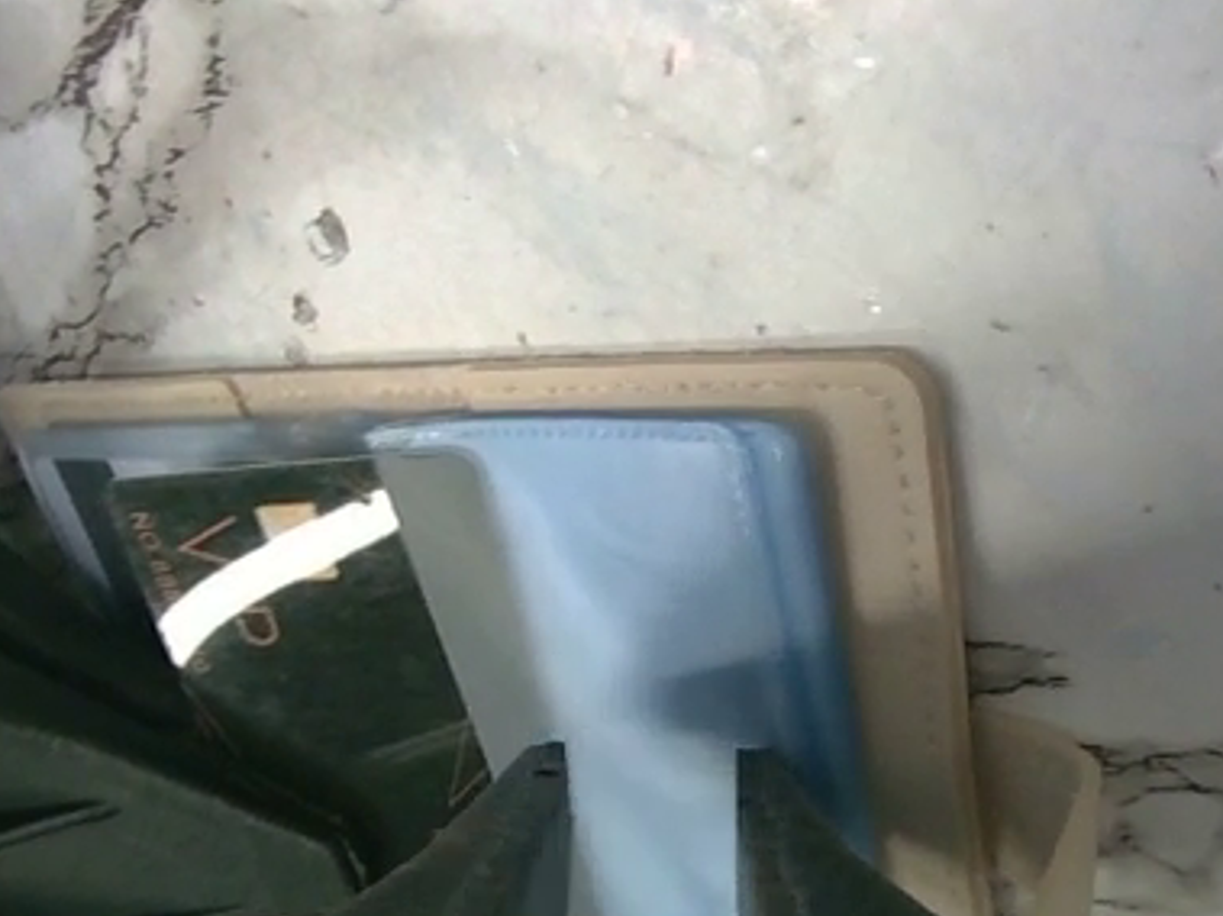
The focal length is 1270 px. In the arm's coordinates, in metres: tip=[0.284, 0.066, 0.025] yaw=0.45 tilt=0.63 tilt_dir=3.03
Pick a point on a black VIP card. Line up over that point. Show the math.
Black VIP card: at (324, 682)
Where the gripper would land: (689, 743)
Error right in the picture ≈ -0.060 m
Error up in the picture ≈ -0.009 m (measured in the arm's xy plane; from this camera angle, the point appears above the landing spot)
Picture right, in the arm's axes = (cos(yaw), sin(yaw)) = (cos(0.45), sin(0.45)) = (0.900, 0.435)
Picture up, in the arm's axes = (-sin(yaw), cos(yaw)) = (-0.435, 0.900)
Move = error right · picture right + error up · picture up = -0.060 · (0.900, 0.435) + (-0.009) · (-0.435, 0.900) = (-0.050, -0.034) m
Goal = tip + move = (0.284, 0.066) + (-0.050, -0.034) = (0.234, 0.032) m
Distance to move = √((-0.050)² + (-0.034)²) = 0.060 m
Lined up before moving (within 0.02 m)? 0.060 ≥ 0.02, so no
